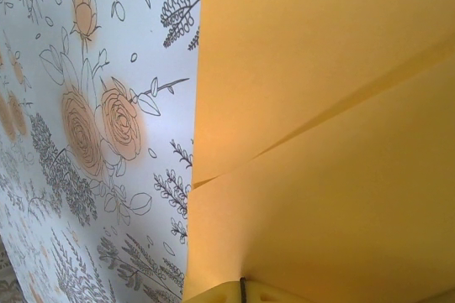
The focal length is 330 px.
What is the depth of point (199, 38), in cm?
7.6
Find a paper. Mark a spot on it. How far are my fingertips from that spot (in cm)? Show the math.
Where the fingertips would meet: at (244, 296), depth ≈ 9.3 cm
Paper: at (347, 138), depth ≈ 5.7 cm
Forward = object depth - fingertip depth = 5.7 - 9.3 = -3.6 cm
Right of the fingertips ≈ 1.7 cm
Down from the fingertips ≈ -4.1 cm
Distance = √(forward² + right² + down²) = √((-3.6)² + 1.7² + (-4.1)²) = 5.7 cm
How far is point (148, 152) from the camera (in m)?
0.11
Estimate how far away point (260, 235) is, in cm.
8.1
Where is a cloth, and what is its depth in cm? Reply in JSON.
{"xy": [95, 138], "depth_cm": 13.7}
